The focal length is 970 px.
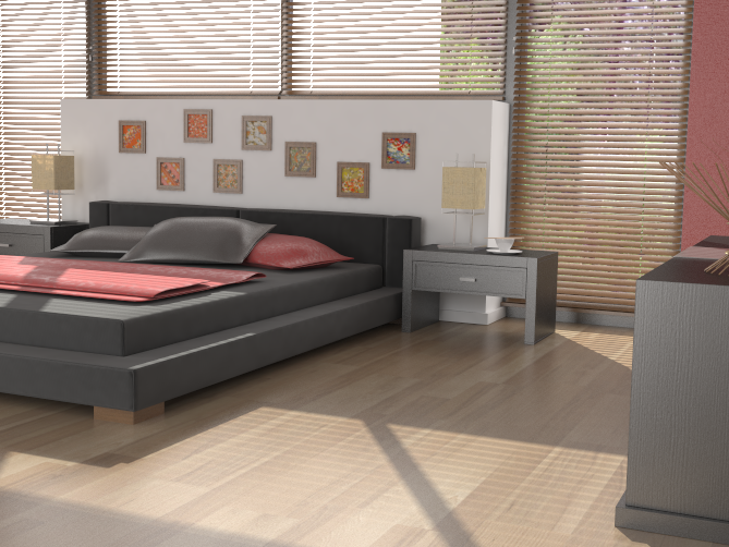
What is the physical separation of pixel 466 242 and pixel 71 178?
258 centimetres

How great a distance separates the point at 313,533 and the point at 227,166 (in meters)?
3.80

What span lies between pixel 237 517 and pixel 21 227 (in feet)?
13.3

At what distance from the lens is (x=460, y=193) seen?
4.87 m

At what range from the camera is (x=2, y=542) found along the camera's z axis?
2.24 meters

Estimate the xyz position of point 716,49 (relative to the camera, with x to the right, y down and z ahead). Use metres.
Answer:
(1.73, -1.10, 4.63)

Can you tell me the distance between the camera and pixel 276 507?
2.45 m

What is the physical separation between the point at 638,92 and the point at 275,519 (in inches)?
137

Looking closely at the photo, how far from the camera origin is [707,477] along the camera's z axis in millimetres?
2236

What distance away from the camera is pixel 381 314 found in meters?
4.81

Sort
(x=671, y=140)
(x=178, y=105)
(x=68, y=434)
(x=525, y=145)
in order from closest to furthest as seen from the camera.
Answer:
(x=68, y=434)
(x=671, y=140)
(x=525, y=145)
(x=178, y=105)

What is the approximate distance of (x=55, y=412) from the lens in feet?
10.9

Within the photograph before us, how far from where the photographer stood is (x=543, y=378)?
3.91 m

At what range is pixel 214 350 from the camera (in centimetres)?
353

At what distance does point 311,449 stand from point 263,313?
50.3 inches

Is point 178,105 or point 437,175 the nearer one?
point 437,175

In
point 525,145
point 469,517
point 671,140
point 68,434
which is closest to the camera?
point 469,517

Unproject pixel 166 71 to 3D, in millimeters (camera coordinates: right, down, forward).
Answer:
(-1261, -1292, 6261)

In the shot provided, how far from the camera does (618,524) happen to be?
91.3 inches

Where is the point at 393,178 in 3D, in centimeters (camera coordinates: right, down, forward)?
(16, -53, 535)

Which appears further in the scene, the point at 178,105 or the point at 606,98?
the point at 178,105

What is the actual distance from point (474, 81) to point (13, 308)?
287 cm

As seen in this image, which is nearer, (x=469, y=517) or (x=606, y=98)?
(x=469, y=517)
